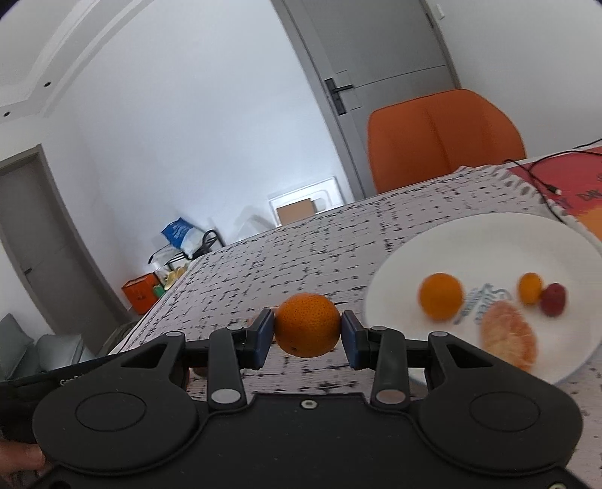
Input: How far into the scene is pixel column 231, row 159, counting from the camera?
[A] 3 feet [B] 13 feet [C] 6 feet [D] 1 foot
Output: C
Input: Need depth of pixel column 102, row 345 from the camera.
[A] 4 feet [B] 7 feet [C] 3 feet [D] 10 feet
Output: B
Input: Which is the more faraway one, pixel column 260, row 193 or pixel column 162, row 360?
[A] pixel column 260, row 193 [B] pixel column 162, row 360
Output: A
